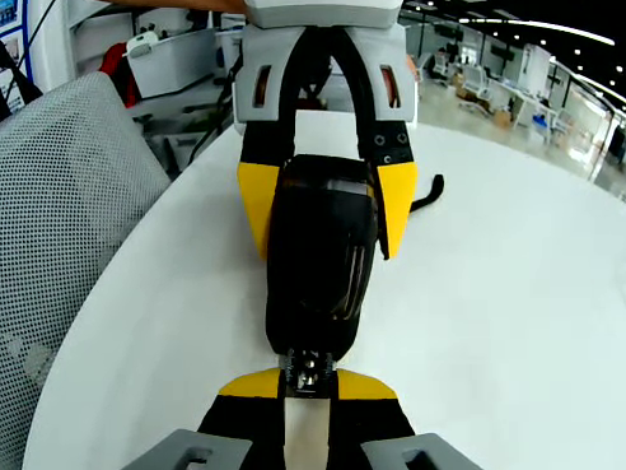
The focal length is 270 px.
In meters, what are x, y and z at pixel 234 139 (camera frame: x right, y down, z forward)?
(-0.108, -0.132, 0.345)

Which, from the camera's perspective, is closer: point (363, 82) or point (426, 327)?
point (363, 82)

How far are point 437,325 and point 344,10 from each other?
184mm

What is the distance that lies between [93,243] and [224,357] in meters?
0.164

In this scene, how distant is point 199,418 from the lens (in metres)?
0.104

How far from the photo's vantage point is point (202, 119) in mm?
1255

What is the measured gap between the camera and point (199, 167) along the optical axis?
283mm

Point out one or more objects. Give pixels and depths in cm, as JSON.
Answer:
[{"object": "end hook", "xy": [308, 371], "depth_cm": 11.0}]

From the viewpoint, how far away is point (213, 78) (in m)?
0.999

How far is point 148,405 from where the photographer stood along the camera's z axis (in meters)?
0.103

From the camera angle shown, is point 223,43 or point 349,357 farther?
point 223,43

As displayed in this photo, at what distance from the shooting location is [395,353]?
138 millimetres

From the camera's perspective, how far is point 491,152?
385mm

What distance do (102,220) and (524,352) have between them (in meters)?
0.357

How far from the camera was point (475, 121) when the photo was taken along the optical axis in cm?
297.7

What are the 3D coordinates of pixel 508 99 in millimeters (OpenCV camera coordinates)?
(3230, -2224, 3171)

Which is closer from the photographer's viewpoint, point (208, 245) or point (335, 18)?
point (335, 18)

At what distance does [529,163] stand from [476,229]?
1.121 feet
